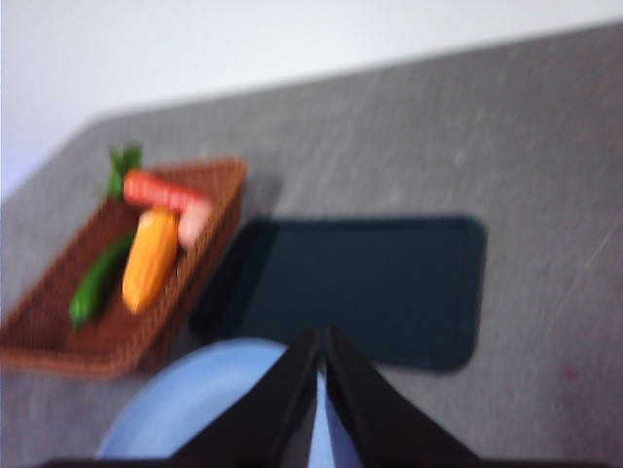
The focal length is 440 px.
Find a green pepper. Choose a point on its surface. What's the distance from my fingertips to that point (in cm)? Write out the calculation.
Where the fingertips would meet: pixel (322, 338), depth ≈ 12.3 cm
Green pepper: pixel (95, 285), depth ≈ 48.0 cm
Forward = object depth - fingertip depth = 48.0 - 12.3 = 35.7 cm
Right of the fingertips ≈ -24.4 cm
Down from the fingertips ≈ 2.8 cm
Straight-line distance = √(forward² + right² + down²) = √(35.7² + (-24.4)² + 2.8²) = 43.3 cm
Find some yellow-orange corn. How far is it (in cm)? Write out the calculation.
Location: (154, 248)
Opposite edges: (129, 256), (170, 268)
Apparent size = √((170 - 129)² + (268 - 256)²) = 43 px
Actual size ≈ 4.3 cm
Depth = focal length · actual size / apparent size = 440 · 4.3 / 43 = 44.0 cm
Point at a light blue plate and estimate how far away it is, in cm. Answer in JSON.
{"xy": [200, 385], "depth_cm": 37.3}
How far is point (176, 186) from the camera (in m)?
0.562
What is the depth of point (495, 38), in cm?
66.5
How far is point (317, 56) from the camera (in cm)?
77.2
